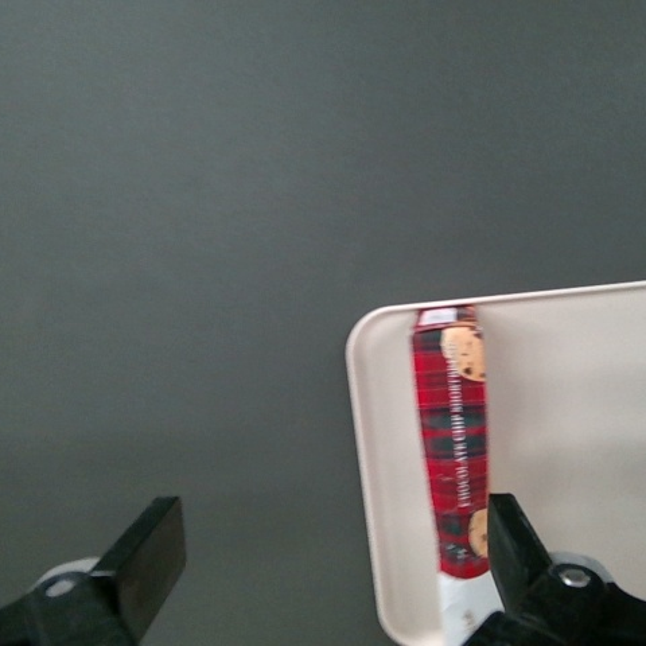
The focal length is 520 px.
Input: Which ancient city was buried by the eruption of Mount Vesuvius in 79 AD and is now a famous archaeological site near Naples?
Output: Pompeii was buried by the eruption of Mount Vesuvius in 79 AD.
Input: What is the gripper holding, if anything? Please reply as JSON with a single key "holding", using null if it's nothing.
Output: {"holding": null}
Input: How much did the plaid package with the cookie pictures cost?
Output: Can't tell from the photo.
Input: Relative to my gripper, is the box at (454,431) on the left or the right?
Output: right
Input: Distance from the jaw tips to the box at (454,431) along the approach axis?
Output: 9.4 cm
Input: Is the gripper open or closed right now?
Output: The gripper is open, with its two fingers spread wide apart.
